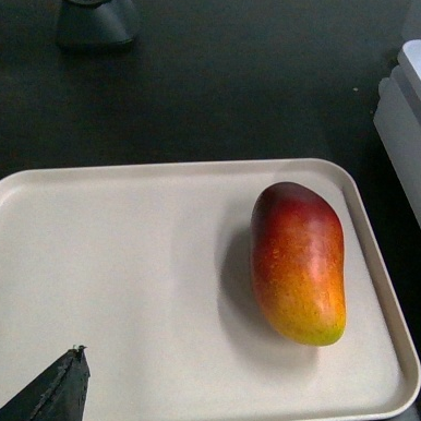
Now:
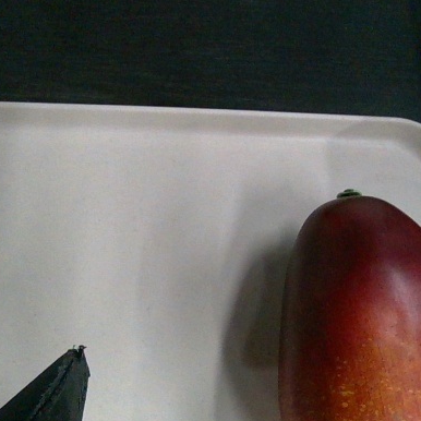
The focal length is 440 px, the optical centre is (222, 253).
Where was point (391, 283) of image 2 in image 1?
[295, 207]
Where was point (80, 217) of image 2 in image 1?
[136, 219]
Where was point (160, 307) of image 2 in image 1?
[183, 259]
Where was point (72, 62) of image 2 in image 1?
[128, 149]
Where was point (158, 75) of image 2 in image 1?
[176, 152]
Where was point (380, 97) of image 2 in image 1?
[303, 153]
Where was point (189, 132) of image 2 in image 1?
[195, 176]
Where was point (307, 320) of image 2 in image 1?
[257, 230]
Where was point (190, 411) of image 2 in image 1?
[203, 309]
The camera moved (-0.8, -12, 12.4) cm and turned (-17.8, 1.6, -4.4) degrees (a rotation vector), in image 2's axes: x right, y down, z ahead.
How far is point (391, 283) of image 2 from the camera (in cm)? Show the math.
Match in image 1: (295, 207)
Lens distortion: small
Without the rotation = (295, 207) rotated by (17.8, -1.6, 4.4) degrees = (297, 66)
Parallax in y = 66 − 283 = -217 px
Pixels from centre = 66 − 253 = -187 px
Depth = (focal length × move down − pixels from centre × move ahead) ÷ parallax = (440 × (-12) − (-187) × 12.4) ÷ (-217) = (-5280 − (-2318.8)) ÷ (-217) = -2961.2 ÷ (-217) = 13.6 cm
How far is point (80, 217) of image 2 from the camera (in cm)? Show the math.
Match in image 1: (136, 219)
Lens distortion: small
Without the rotation = (136, 219) rotated by (17.8, -1.6, 4.4) degrees = (124, 65)
Parallax in y = 65 − 217 = -152 px
Pixels from centre = 65 − 253 = -188 px
Depth = (focal length × move down − pixels from centre × move ahead) ÷ parallax = (440 × (-12) − (-188) × 12.4) ÷ (-152) = (-5280 − (-2331.2)) ÷ (-152) = -2948.8 ÷ (-152) = 19.4 cm
